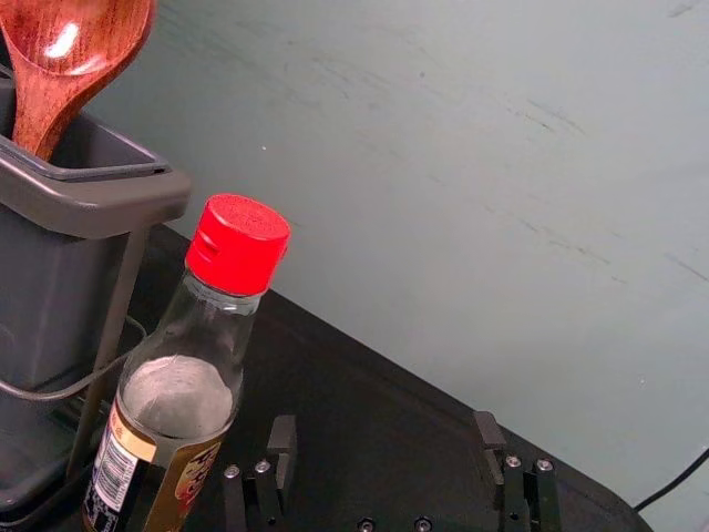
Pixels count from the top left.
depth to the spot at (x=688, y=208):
594mm
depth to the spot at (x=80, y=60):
166mm
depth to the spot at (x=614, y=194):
613mm
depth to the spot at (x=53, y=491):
199mm
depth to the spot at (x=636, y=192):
604mm
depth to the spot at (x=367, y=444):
326mm
